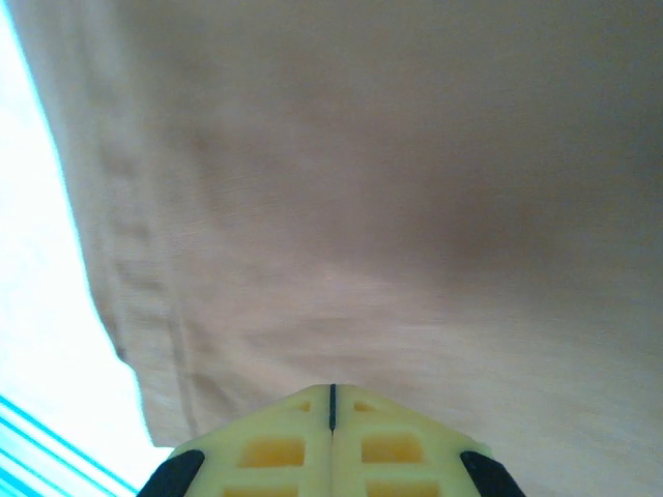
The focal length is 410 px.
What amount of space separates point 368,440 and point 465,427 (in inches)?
4.13

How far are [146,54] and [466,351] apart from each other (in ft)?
0.478

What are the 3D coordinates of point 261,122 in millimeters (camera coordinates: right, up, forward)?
(-22, 41, 129)

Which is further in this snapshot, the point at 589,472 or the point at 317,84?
the point at 589,472

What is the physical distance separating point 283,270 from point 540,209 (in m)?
0.086

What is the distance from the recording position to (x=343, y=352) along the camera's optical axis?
6.15 inches

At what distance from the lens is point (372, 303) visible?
145mm

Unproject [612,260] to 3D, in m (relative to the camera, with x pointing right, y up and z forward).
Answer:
(0.083, -0.002, 0.119)

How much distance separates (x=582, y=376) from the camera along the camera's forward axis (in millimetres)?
135

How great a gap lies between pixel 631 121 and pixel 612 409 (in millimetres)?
95

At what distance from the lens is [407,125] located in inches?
4.66

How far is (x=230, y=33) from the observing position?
0.121 m

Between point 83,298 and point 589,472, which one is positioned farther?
point 83,298

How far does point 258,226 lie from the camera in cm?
14.4

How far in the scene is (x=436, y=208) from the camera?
0.126 m

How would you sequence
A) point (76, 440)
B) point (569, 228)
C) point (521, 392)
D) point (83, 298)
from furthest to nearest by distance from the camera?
1. point (76, 440)
2. point (83, 298)
3. point (521, 392)
4. point (569, 228)

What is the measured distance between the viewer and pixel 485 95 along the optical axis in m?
0.110

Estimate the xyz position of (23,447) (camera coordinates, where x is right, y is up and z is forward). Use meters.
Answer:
(-0.186, -0.118, 0.243)

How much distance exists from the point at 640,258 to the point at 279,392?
0.138m

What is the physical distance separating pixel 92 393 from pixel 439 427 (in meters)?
0.200

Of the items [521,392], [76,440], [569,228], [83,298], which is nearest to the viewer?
[569,228]

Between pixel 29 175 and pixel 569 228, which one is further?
pixel 29 175

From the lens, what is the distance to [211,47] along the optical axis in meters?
0.123
